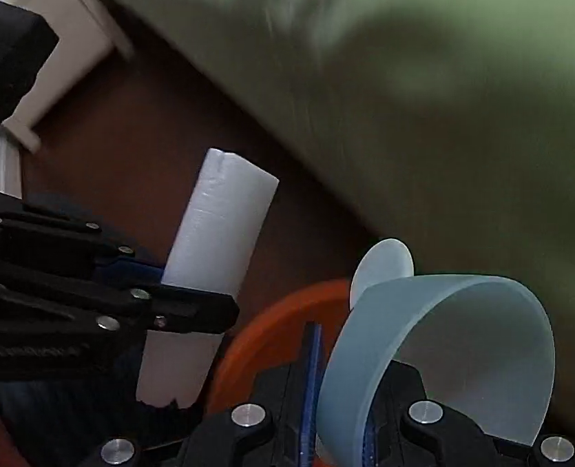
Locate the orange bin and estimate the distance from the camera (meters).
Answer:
[280, 338], 0.355 meters

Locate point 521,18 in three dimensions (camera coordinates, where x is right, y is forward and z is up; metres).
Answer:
(0.073, 0.108, 0.070)

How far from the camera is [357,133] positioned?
220mm

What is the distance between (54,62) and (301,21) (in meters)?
1.388

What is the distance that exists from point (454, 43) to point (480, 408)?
0.125m

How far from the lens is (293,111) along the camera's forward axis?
0.988 feet

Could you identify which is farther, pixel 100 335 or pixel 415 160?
pixel 415 160

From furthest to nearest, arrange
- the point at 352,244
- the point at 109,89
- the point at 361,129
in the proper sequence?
the point at 109,89 > the point at 352,244 > the point at 361,129

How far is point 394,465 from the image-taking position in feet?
0.224

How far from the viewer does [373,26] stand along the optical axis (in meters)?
0.155

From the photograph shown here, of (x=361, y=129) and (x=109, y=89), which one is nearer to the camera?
(x=361, y=129)

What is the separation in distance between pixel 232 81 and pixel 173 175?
557mm

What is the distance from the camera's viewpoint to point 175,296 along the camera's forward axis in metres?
0.171

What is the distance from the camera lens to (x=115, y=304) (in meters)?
0.141

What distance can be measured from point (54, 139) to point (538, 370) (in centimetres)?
156.1

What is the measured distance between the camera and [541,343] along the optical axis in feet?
0.358

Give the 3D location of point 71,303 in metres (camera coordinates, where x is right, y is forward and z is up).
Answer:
(-0.075, 0.131, -0.024)

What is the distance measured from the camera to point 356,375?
0.090 meters

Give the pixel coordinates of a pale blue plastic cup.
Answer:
(445, 359)
